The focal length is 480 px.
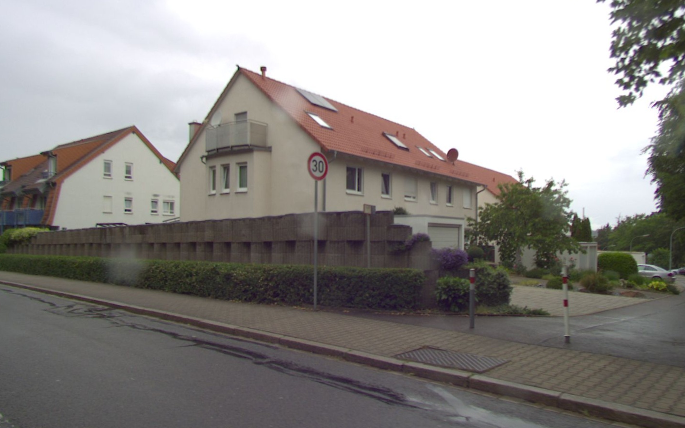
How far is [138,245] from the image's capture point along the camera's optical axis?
17.7 metres

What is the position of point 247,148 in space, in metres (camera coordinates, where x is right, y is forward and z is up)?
(-4.36, 22.40, 2.94)

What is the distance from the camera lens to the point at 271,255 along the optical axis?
12393mm

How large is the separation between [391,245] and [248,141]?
1517cm

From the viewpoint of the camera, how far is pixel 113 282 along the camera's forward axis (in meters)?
16.5

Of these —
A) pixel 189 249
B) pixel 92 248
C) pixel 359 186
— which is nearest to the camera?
pixel 189 249

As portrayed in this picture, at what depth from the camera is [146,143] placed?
4260 cm

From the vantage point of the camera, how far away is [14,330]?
27.7 feet

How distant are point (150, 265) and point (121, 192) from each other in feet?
95.1

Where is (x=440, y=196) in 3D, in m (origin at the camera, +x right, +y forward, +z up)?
(6.15, 29.78, 1.04)

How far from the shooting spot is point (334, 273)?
992 centimetres

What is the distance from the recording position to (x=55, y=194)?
36792 millimetres

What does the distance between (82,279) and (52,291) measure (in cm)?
344

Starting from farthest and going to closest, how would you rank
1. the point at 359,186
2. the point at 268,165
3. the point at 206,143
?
the point at 206,143 → the point at 359,186 → the point at 268,165

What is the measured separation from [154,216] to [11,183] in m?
15.1

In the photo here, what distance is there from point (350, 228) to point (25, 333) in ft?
20.5

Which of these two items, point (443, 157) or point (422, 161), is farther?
point (443, 157)

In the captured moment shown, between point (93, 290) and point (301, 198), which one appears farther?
point (301, 198)

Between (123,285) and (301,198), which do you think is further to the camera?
(301,198)

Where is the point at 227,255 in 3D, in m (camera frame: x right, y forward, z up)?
(-3.29, 13.82, -1.16)

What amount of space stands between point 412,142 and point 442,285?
24.5 meters

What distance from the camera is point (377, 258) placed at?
1025 centimetres

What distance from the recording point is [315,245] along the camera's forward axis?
11261mm
